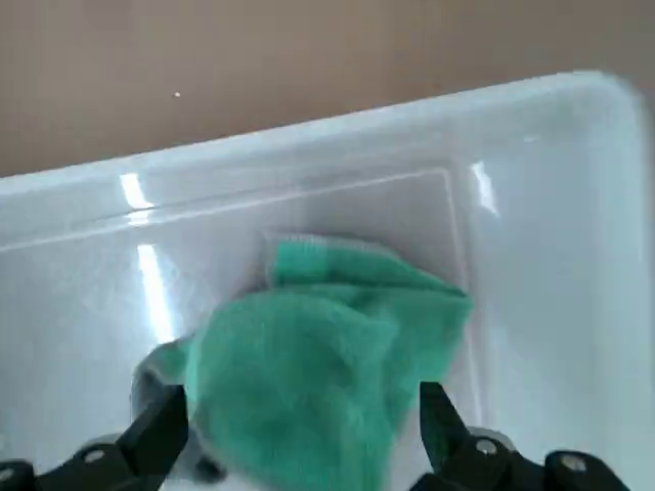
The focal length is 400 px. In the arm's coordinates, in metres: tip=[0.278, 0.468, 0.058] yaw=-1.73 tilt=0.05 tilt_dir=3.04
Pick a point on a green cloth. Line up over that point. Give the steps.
Green cloth: pixel (301, 373)
Going straight down, the gripper lands at: (307, 385)
Gap right in the image: about -0.003 m
Gap up in the image: about 0.005 m
Image right, in the arm's axes = (cos(yaw), sin(yaw)) = (cos(-1.73), sin(-1.73)) = (-0.159, -0.987)
Image up, in the arm's axes = (-sin(yaw), cos(yaw)) = (0.987, -0.159)
Move = gap right * image right + gap up * image up = -0.003 * (-0.159, -0.987) + 0.005 * (0.987, -0.159) = (0.005, 0.002) m
New position = tip + move = (0.278, 0.468) + (0.005, 0.002) = (0.283, 0.470) m
Length of the move = sqrt(0.005^2 + 0.002^2) = 0.005 m
Lined up already (within 0.02 m)? 0.005 < 0.02, so yes
